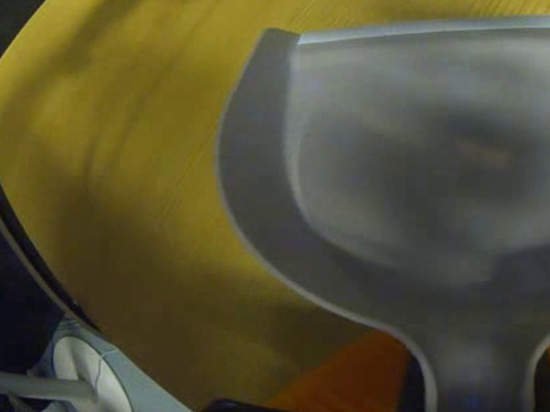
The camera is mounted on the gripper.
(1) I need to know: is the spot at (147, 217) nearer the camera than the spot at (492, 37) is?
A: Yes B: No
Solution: B
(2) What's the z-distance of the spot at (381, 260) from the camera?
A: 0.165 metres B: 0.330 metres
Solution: A
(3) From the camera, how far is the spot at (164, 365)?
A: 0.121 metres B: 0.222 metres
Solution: B
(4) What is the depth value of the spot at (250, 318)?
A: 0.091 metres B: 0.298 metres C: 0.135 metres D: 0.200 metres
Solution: D
